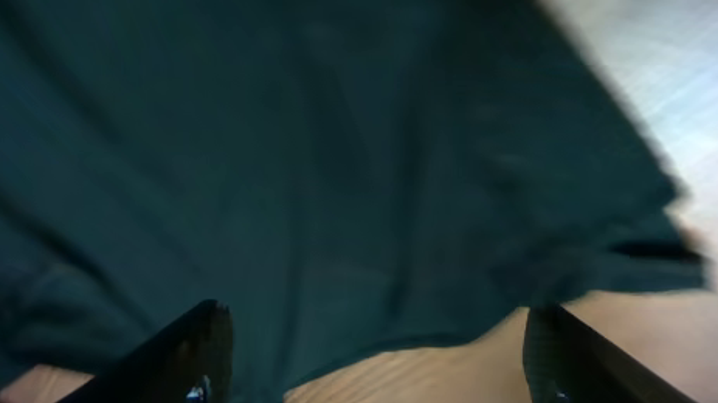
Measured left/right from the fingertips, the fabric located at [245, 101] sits 6 cm to the left.
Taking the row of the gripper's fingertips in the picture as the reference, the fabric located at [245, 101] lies above it.
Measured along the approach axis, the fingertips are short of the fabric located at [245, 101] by 14 cm.
